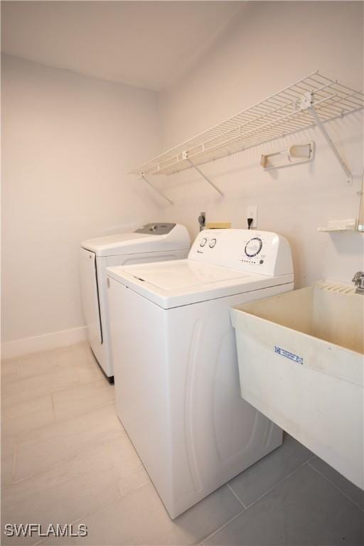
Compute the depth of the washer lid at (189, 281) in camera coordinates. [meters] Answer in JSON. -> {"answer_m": 1.34}
